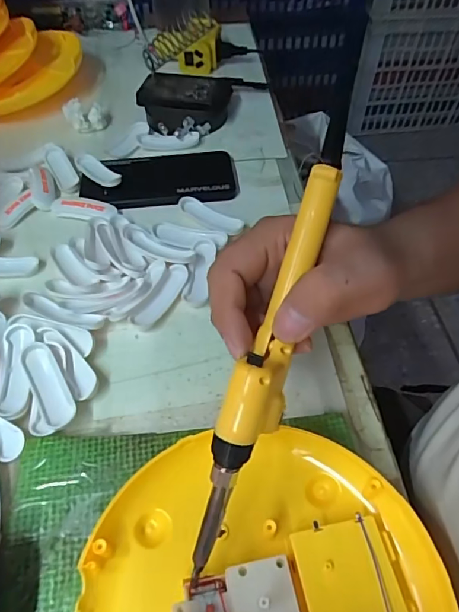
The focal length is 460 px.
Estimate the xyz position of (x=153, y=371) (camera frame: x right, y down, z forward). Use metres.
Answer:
(-0.059, 0.051, 0.355)

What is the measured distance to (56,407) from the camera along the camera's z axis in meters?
0.32

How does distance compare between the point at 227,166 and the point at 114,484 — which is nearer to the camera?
the point at 114,484

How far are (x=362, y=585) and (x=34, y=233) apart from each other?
0.40 m

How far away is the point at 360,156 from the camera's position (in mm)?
917

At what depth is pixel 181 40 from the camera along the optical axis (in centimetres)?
50.5

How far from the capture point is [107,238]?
421 millimetres

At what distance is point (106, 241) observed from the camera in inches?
16.45

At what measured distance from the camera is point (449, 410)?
1.102ft

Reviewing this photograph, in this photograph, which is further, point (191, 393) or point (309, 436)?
point (191, 393)

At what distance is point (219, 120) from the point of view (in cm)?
54.6

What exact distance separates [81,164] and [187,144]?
0.404 ft

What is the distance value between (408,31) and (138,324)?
1480 mm

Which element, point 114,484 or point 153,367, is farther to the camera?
point 153,367

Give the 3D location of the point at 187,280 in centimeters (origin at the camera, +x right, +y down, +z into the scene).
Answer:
(-3.7, -2.3, 40.1)

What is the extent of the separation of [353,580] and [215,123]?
18.86 inches

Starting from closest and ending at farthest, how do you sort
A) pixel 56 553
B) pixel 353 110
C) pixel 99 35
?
pixel 56 553
pixel 99 35
pixel 353 110

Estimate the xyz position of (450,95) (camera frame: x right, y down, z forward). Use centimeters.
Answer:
(78.1, -74.3, 162.0)

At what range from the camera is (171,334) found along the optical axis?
0.38 meters

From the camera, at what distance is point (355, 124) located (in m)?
1.68

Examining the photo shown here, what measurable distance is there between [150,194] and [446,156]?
1573mm

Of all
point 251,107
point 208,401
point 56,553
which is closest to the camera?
point 56,553

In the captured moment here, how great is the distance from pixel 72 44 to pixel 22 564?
600 millimetres
